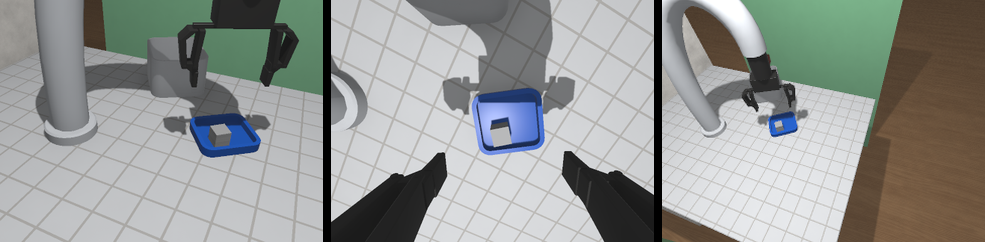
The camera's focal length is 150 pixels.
[INFO] the surface at (511,217) compared to the tray at (513,113), nearer: the tray at (513,113)
[INFO] viewer distance to the cube at (500,134): 21.5 centimetres
[INFO] depth of the surface at (590,164): 25.3 centimetres
[INFO] 3D dist the cube at (500,134) to the tray at (513,113): 4.2 centimetres
[INFO] lens-to-surface at (620,22) distance: 19.4 centimetres
[INFO] the surface at (520,59) distance from viewpoint: 21.4 centimetres
